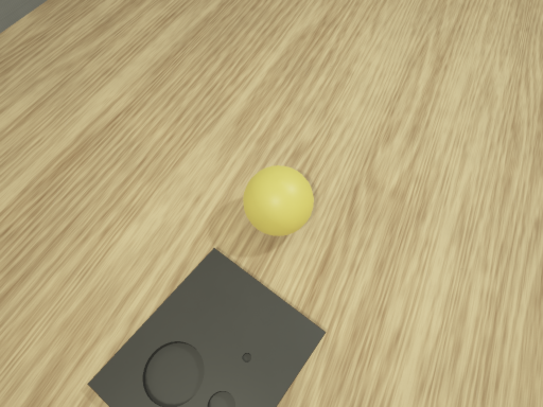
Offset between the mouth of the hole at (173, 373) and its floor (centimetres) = 0.6 cm
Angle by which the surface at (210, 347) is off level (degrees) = 0 deg
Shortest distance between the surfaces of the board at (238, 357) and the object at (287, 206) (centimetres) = 3.1 cm
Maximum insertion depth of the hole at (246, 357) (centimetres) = 0.4 cm
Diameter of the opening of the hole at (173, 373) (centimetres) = 3.9 cm
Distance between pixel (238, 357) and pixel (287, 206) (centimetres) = 10.7 cm
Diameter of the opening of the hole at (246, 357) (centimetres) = 0.6 cm
